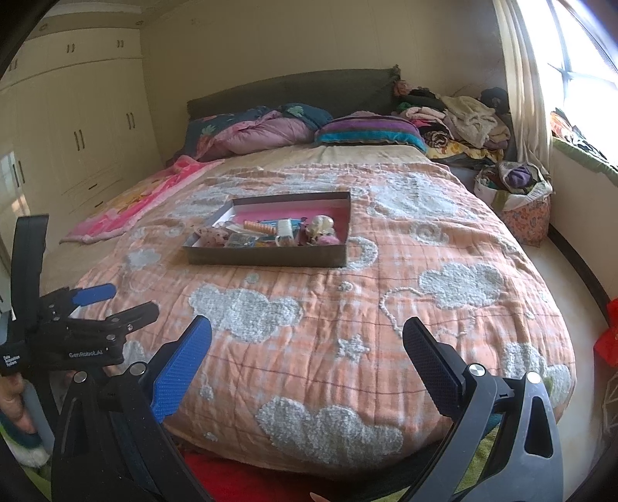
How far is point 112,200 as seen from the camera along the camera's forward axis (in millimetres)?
1141

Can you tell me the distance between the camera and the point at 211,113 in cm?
201.2

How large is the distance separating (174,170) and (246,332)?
1.388m

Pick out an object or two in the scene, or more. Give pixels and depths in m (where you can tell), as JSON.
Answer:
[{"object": "shallow dark box", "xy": [266, 256], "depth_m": 0.371}, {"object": "bag", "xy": [517, 200]}, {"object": "orange cloud quilt", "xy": [347, 320], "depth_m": 0.275}]

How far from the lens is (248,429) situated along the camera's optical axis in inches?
7.86

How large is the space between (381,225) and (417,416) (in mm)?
341

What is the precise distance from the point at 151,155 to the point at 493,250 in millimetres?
3334

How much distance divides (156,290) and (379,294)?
0.372 m

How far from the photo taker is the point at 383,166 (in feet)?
2.522

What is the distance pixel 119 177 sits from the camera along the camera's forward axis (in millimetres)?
1946

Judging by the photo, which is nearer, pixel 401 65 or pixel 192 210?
pixel 192 210

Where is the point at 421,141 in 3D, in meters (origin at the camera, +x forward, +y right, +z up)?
(1.160, 0.667, 0.650)

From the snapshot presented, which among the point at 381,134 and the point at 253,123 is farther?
the point at 253,123

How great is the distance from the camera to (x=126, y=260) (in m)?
0.463

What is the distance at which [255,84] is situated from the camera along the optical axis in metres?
1.881

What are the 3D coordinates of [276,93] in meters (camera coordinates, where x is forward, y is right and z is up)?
(1.856, -0.292, 1.503)

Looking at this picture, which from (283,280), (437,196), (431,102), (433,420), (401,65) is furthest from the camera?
(401,65)

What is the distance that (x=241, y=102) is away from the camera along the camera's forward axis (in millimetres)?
1934
